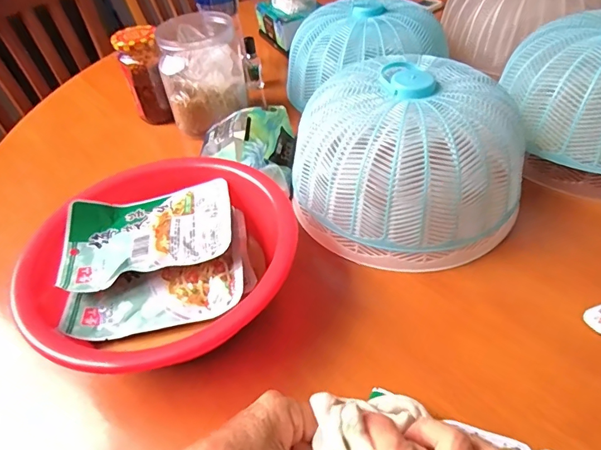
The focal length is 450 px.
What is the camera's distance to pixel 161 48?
0.567 metres

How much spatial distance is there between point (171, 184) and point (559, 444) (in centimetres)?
39.1

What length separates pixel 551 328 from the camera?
1.199ft

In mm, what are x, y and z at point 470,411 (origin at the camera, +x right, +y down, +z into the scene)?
(125, 137, 329)

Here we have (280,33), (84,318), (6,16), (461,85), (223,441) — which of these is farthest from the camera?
(6,16)

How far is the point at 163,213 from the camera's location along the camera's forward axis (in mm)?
426

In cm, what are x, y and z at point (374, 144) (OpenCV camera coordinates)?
(6.5, -7.1, 39.2)

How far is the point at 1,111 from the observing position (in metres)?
1.073

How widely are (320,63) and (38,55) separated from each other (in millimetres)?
835

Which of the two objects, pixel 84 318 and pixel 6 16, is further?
pixel 6 16

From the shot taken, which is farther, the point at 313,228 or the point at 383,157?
the point at 313,228

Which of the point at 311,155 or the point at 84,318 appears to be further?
the point at 311,155

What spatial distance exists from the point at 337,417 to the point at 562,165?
368 mm

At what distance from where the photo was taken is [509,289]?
1.307 feet

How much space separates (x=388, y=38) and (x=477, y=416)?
0.464 meters

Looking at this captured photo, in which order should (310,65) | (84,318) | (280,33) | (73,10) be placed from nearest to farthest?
(84,318)
(310,65)
(280,33)
(73,10)

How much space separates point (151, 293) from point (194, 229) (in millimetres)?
67

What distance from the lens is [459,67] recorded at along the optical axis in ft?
1.515

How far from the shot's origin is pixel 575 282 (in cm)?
40.1

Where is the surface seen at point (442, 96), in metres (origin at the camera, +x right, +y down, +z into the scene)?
(0.133, -0.120, 0.418)

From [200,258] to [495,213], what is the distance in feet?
0.889

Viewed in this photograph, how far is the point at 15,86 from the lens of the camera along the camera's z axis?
1073mm

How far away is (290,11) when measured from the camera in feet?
2.591
